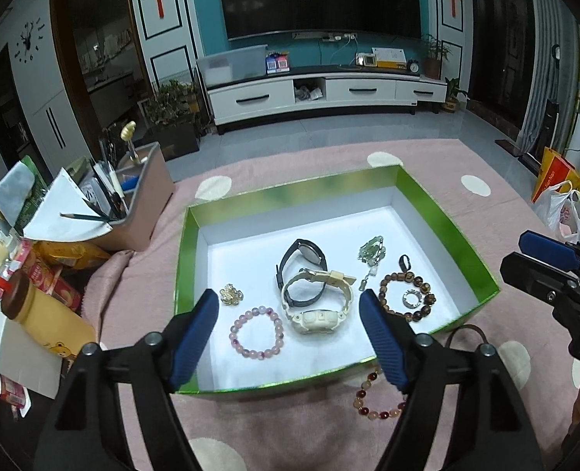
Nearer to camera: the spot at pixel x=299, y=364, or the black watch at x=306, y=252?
the spot at pixel x=299, y=364
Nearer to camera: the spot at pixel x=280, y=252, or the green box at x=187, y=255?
the green box at x=187, y=255
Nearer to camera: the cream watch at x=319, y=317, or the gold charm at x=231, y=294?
the cream watch
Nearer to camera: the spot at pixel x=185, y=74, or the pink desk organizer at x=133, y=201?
the pink desk organizer at x=133, y=201
